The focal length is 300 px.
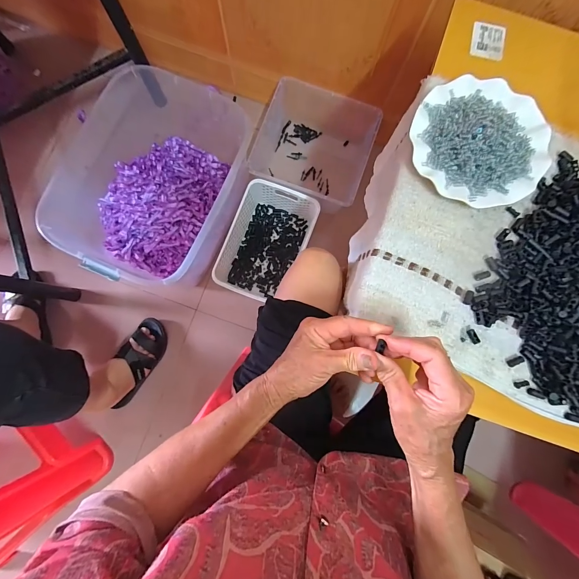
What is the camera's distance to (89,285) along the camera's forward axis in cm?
87.6

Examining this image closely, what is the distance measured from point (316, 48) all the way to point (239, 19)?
7.56 inches

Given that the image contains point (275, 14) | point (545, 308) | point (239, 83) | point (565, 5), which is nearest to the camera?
point (545, 308)

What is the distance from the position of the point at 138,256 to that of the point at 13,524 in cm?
61.0

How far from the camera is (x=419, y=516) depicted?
311 mm

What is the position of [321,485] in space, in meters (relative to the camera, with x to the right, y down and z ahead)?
(0.035, 0.213, 0.326)

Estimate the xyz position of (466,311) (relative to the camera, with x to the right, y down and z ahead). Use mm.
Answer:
(231, 29, 391)

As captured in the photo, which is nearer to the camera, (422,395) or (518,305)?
(422,395)

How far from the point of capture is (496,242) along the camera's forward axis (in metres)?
0.403

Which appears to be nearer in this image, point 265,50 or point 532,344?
point 532,344

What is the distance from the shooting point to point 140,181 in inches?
30.83

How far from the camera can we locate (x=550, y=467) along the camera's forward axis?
0.860 m

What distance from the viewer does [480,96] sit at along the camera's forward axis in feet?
1.344

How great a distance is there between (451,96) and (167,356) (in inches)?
33.48

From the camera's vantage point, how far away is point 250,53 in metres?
0.787

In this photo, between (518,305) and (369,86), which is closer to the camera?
(518,305)

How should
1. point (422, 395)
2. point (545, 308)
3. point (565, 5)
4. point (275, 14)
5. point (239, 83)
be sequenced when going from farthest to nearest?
point (239, 83)
point (275, 14)
point (565, 5)
point (545, 308)
point (422, 395)

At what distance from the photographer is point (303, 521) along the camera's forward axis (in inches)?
11.29

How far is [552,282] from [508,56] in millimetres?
364

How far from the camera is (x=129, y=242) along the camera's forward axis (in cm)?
79.6

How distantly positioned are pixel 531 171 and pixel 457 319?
22.1 centimetres

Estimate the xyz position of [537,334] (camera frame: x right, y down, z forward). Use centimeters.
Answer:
(31.2, 5.6, 37.6)

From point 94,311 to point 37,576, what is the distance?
79.5 centimetres
